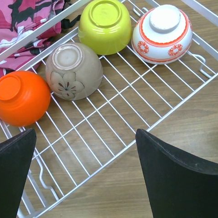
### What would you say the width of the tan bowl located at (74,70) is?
4.0 inches

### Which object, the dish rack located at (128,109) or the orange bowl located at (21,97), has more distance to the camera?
The dish rack

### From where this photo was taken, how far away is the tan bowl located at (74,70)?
11.5 inches

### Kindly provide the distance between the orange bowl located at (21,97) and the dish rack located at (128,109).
8.1 inches

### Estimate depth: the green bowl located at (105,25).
12.4 inches

